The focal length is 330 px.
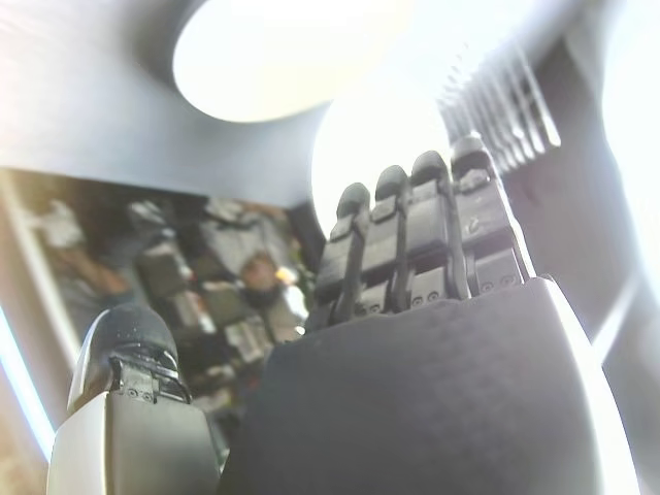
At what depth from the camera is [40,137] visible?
239 millimetres

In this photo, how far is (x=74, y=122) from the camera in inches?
9.37

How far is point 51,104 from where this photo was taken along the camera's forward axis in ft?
0.69

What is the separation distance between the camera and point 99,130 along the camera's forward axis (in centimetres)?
26.1

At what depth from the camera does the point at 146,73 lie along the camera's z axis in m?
0.22

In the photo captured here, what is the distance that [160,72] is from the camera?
8.77 inches
